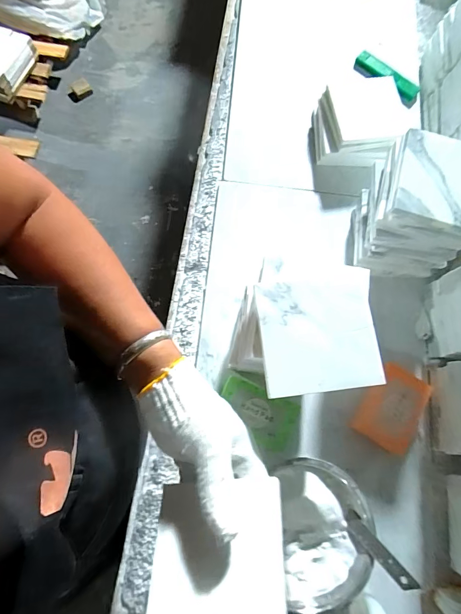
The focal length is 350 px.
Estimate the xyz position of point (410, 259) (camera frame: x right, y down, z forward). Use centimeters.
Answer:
(22.5, -5.9, 43.8)

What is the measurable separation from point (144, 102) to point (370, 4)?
942 mm

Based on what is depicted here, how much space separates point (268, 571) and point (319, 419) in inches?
8.57

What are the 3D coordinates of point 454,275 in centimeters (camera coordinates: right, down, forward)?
(26.6, -3.7, 41.7)

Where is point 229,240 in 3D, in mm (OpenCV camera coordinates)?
(-2, -94, 500)

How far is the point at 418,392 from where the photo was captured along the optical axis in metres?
0.416

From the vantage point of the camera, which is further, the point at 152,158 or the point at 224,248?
the point at 152,158

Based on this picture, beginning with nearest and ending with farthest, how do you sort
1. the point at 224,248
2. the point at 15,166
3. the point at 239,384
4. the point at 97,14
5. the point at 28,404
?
1. the point at 28,404
2. the point at 15,166
3. the point at 239,384
4. the point at 224,248
5. the point at 97,14

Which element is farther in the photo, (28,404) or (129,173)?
(129,173)

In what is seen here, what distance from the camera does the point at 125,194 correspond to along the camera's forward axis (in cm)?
130.1

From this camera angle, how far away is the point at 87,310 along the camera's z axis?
301 millimetres

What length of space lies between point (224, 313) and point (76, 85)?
1269 mm

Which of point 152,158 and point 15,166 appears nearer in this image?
point 15,166

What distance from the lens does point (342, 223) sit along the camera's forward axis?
1.618 feet

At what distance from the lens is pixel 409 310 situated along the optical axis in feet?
1.527

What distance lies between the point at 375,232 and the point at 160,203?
105.2cm

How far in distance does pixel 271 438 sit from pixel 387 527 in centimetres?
17.4

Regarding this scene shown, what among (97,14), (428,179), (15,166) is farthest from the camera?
(97,14)

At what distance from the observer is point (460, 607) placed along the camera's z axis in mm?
365

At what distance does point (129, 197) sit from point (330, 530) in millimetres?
1223

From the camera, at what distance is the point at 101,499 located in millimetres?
300

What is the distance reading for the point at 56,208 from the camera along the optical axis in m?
0.301

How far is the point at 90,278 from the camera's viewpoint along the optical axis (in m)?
0.297
